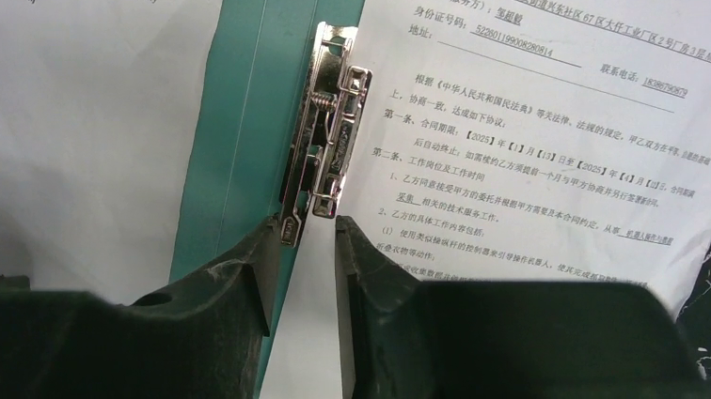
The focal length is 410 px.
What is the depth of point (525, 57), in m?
0.186
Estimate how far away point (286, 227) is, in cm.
19.6
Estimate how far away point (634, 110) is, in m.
0.197
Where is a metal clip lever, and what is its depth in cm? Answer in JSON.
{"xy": [338, 82], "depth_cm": 17.9}
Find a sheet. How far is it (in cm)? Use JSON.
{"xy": [71, 32], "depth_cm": 16.9}
